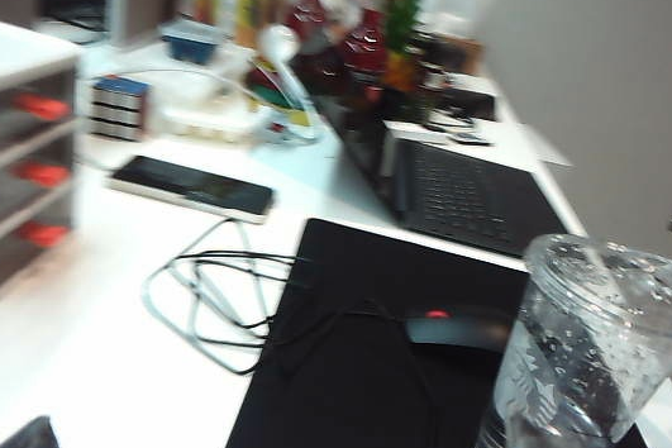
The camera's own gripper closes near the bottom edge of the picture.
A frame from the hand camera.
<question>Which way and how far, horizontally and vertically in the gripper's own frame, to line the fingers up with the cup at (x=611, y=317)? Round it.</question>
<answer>14 centimeters right / 10 centimeters down</answer>
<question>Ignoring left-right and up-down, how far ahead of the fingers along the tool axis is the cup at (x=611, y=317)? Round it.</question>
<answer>15 centimeters</answer>
